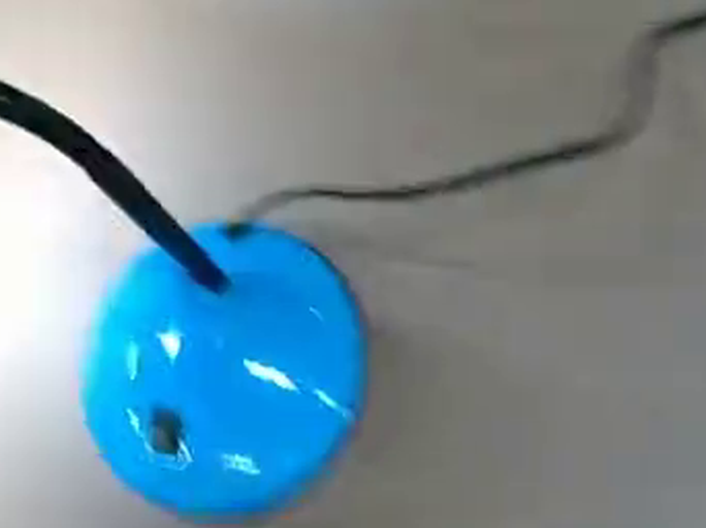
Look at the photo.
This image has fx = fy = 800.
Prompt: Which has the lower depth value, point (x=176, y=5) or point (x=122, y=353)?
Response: point (x=122, y=353)

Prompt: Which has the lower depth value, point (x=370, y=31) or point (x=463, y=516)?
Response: point (x=463, y=516)

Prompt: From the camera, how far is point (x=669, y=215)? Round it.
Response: ~34 centimetres

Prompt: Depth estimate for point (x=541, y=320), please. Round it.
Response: ~34 centimetres

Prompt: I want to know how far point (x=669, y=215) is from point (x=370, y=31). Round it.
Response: ~17 centimetres

